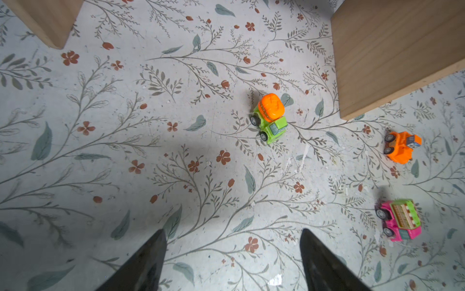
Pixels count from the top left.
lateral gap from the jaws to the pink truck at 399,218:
right by 0.218 metres
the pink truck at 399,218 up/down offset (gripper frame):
down by 0.086 metres
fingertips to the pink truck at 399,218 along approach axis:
0.085 metres
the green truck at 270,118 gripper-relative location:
right by 0.046 metres; up by 0.029 metres; forward by 0.121 metres
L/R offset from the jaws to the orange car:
right by 0.260 metres
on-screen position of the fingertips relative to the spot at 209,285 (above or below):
above
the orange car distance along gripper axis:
0.157 metres
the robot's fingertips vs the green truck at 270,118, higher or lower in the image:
lower
